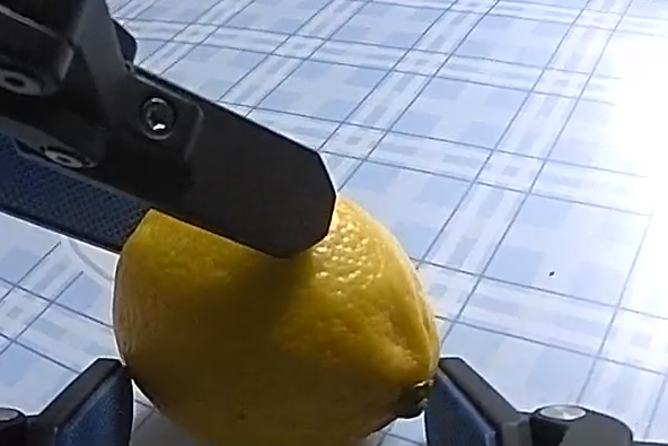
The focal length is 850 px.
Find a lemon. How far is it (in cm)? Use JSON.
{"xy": [263, 357], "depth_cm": 12.2}
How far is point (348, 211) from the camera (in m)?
0.13
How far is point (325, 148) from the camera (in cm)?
25.3
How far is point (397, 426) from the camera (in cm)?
16.5
